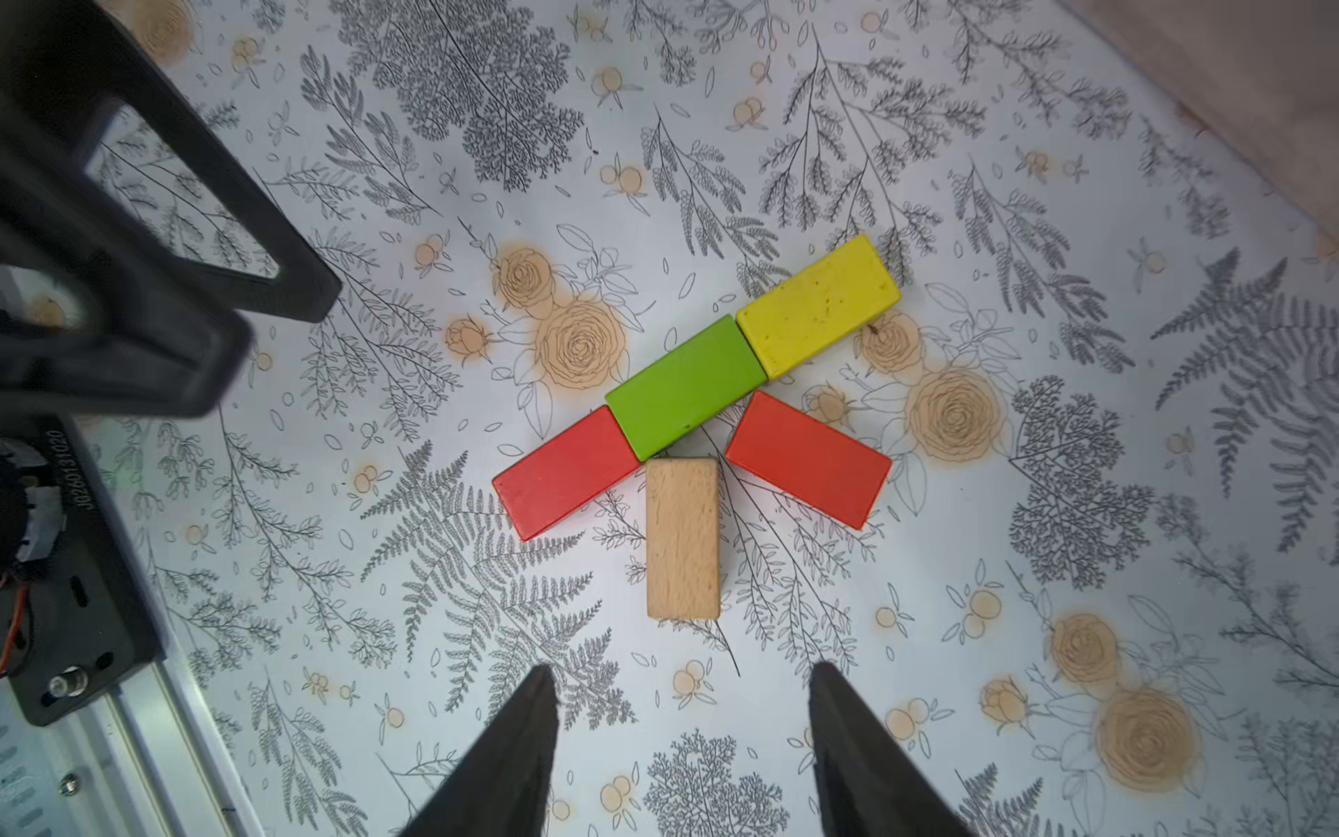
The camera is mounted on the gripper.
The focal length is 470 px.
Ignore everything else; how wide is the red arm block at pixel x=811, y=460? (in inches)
1.1 inches
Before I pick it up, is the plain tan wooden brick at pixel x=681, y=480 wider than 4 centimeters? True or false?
False
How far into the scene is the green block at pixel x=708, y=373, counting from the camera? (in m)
0.189 meters
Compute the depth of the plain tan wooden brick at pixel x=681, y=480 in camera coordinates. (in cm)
18.8 centimeters
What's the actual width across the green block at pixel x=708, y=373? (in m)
0.029 meters
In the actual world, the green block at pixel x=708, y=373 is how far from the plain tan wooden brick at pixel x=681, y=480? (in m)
0.042 meters
